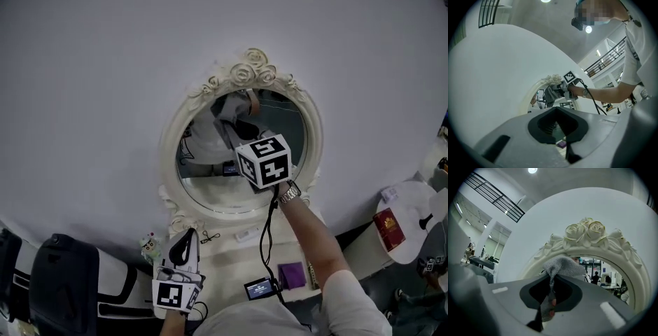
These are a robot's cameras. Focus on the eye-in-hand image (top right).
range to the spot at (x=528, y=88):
29.8 cm
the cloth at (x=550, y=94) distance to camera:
35.5 cm
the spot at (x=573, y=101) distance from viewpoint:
47.7 cm
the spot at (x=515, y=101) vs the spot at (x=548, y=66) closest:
the spot at (x=515, y=101)
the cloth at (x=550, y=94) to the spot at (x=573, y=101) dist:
27.9 cm
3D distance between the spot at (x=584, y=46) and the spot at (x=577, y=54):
77.2 cm
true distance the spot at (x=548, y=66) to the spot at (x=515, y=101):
45.3 cm
